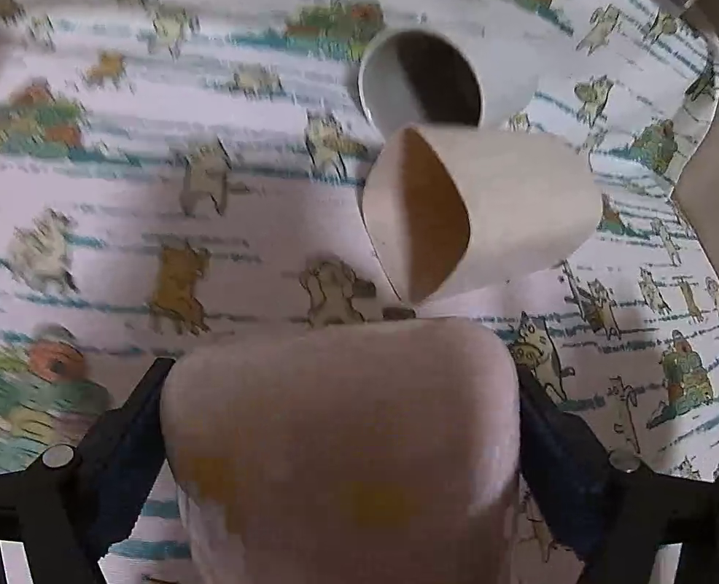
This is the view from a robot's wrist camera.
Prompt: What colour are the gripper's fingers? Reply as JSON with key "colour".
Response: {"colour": "black"}

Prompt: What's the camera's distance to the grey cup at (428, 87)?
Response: about 0.284 m

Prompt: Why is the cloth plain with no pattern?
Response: The cloth isn't plain; it is printed with small cartoon animals and stripes.

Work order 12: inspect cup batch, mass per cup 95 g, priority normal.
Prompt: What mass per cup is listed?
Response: The listed mass per cup is 95 g.

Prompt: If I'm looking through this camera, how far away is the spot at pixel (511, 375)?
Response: about 0.090 m

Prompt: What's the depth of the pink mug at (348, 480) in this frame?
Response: about 0.079 m

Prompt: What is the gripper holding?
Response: It is holding a pinkish, rounded object with yellow patches.

